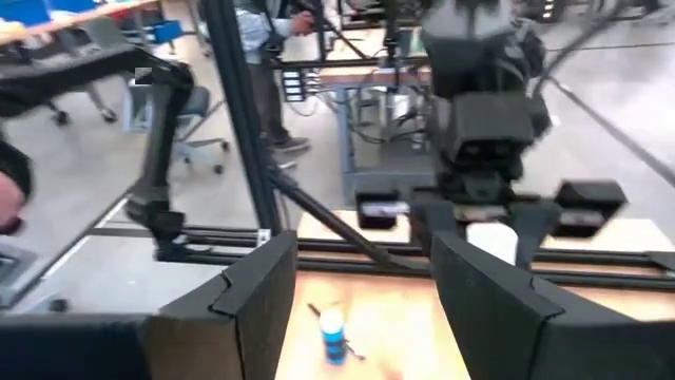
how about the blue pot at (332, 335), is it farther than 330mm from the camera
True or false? True
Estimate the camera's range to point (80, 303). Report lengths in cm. Approximately 170.5cm
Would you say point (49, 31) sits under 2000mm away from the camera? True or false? False
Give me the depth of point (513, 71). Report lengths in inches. Approximately 10.4in
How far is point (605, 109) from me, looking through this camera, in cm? Approximately 297.3cm
